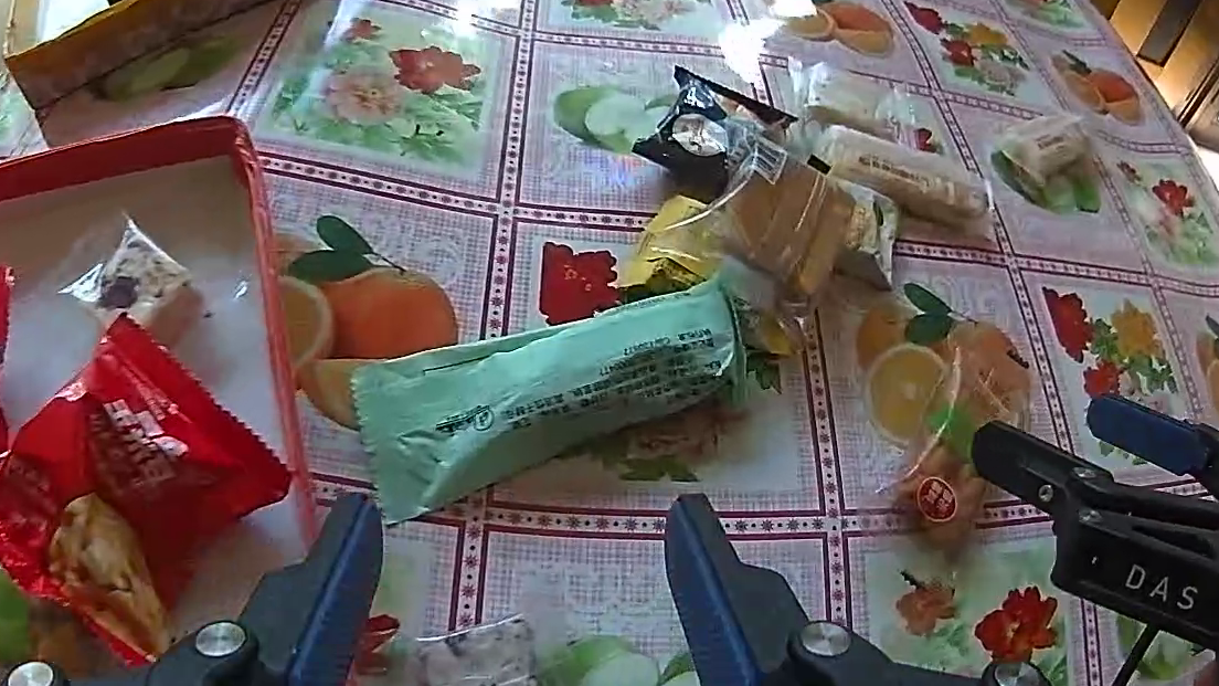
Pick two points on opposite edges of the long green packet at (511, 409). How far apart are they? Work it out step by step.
True size: about 12.6 cm
Edges: (366, 448), (743, 348)
Size in the image = sqrt((743 - 366)^2 + (448 - 348)^2) = 390 px
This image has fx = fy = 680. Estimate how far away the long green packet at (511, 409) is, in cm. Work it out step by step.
Depth = focal length * true size / size in the image = 680 * 12.6 / 390 = 22.0 cm
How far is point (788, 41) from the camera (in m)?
0.341
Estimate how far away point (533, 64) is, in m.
0.318
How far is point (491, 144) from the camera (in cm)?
28.7
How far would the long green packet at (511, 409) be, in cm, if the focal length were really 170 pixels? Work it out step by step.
Depth = focal length * true size / size in the image = 170 * 12.6 / 390 = 5.5 cm
